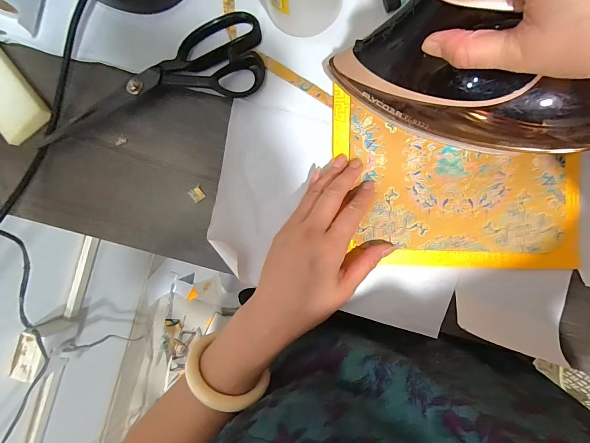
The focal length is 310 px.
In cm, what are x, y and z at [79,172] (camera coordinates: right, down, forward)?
(-22.6, -5.2, 33.4)

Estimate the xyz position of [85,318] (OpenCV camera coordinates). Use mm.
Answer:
(-459, 212, 685)

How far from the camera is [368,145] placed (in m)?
0.31

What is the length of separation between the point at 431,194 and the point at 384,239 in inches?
2.44

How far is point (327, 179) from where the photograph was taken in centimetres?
29.5

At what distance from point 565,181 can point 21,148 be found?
55.6 cm

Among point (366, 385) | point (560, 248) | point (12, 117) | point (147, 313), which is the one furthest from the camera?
point (147, 313)

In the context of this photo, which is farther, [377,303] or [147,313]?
[147,313]

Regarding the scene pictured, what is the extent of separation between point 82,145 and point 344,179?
10.97 inches

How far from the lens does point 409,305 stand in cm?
30.8

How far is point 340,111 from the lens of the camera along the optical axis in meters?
0.32

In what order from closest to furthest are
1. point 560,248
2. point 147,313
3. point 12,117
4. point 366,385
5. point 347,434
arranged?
point 347,434
point 366,385
point 560,248
point 12,117
point 147,313

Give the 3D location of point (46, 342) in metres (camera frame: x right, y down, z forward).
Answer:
(-0.432, 0.210, 0.545)

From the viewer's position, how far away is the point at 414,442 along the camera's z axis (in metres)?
0.18

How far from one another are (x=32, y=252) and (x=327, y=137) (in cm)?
52.3

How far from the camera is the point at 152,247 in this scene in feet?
1.09

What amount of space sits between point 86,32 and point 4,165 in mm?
169

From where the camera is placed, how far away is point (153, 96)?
32.9cm

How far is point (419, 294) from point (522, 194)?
136mm

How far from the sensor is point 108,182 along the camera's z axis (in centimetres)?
33.8

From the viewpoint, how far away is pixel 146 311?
3.200ft

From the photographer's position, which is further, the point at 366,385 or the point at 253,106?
the point at 253,106

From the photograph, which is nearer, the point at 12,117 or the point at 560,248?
the point at 560,248
